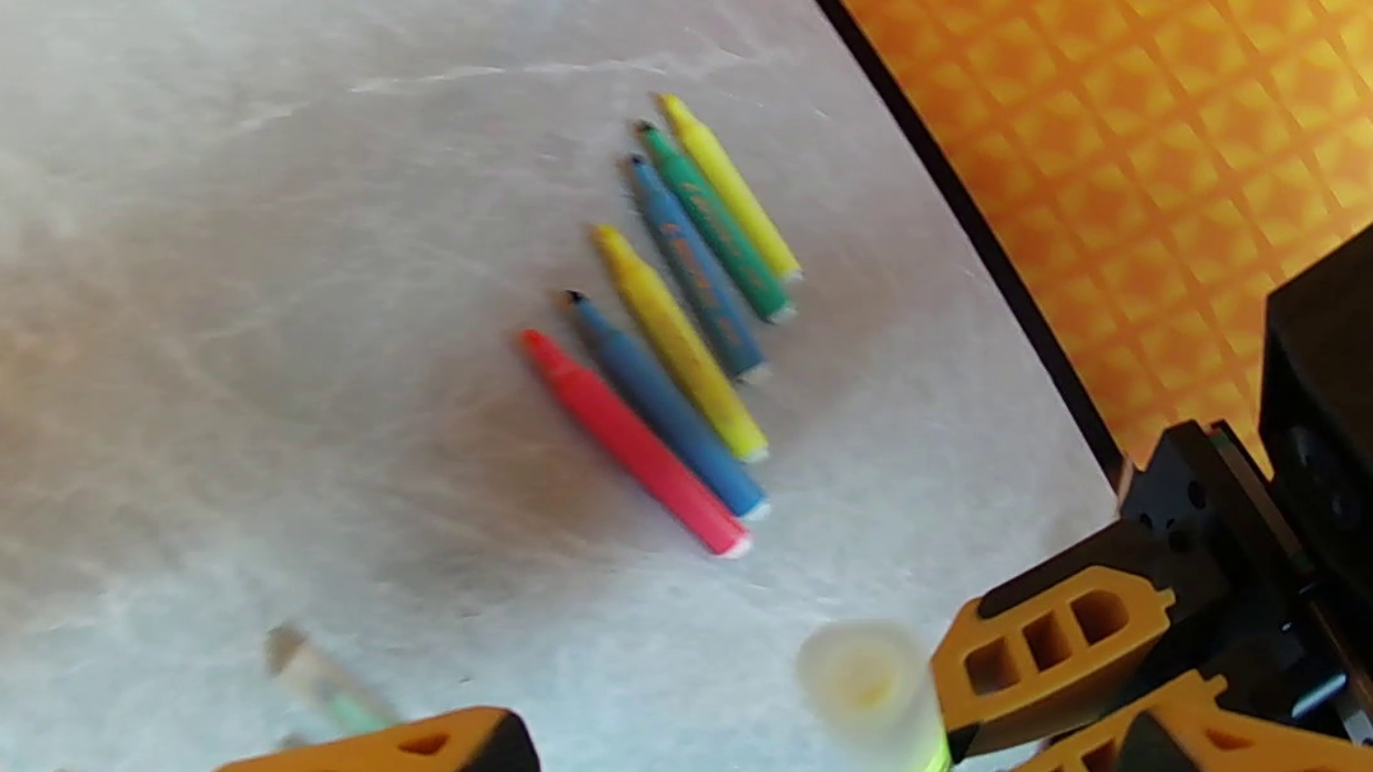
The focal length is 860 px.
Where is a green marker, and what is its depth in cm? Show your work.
Location: (711, 219)
Endpoints: (646, 122), (784, 321)
Size in pixels = sqrt((784 - 646)^2 + (321 - 122)^2) = 242 px
Real size: about 12.3 cm
Depth = focal length * real size / size in pixels = 860 * 12.3 / 242 = 43.7 cm
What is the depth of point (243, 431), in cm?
21.2
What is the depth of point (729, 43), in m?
0.54
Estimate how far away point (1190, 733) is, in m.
0.08
